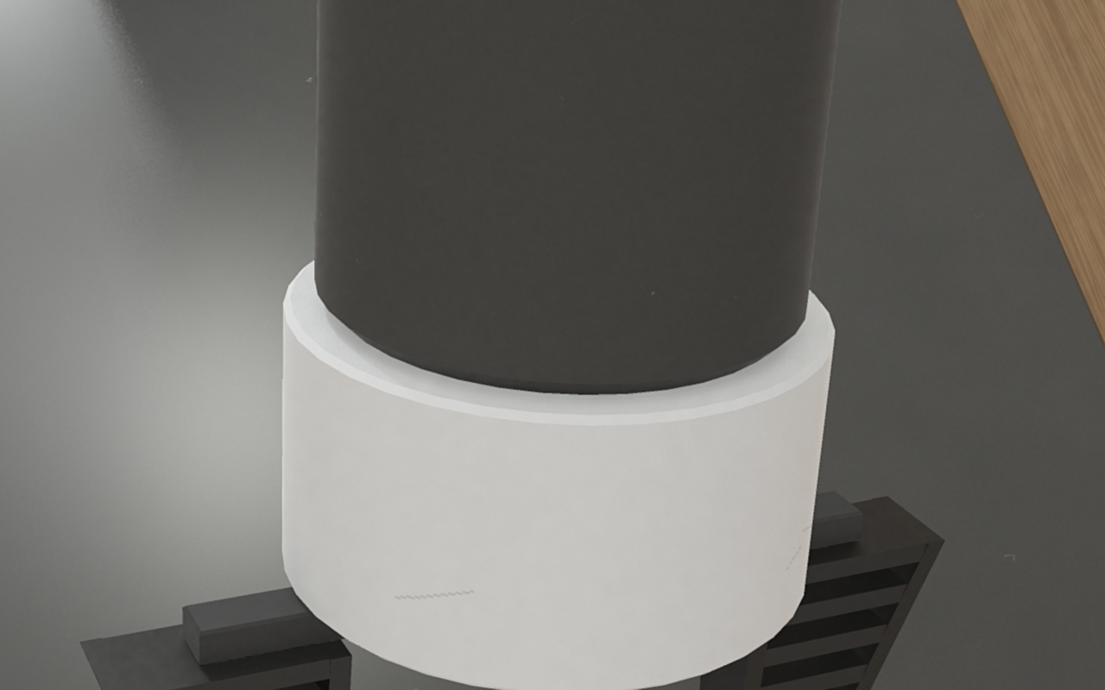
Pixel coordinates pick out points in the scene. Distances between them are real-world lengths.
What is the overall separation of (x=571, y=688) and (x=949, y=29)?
1.384 feet

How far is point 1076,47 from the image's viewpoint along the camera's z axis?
1149mm

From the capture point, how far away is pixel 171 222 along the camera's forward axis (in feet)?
2.012

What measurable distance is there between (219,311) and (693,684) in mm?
179

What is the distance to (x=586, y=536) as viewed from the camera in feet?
0.918

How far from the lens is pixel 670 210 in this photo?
0.268 meters

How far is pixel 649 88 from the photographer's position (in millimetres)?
261

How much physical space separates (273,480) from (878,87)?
233 millimetres

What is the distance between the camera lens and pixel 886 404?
1.893 ft

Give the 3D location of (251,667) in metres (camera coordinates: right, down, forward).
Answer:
(-0.045, 0.048, 0.304)

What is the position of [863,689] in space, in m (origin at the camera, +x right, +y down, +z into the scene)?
(0.055, 0.061, 0.362)

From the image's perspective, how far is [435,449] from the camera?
0.278m

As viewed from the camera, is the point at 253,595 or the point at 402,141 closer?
the point at 402,141

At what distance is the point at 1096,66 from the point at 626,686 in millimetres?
907

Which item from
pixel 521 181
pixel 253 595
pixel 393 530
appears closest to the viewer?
pixel 521 181

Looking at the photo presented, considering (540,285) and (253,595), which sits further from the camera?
(253,595)

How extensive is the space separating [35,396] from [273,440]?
0.070 metres

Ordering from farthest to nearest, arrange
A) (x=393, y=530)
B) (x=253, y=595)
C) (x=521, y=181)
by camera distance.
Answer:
(x=253, y=595) > (x=393, y=530) > (x=521, y=181)

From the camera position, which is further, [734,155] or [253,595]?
[253,595]

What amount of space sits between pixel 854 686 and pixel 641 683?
8.2 cm

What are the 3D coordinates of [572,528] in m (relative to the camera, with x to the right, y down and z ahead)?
(0.003, 0.025, 0.279)

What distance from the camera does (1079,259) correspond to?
1.193 m

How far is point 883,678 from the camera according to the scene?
52.7 centimetres
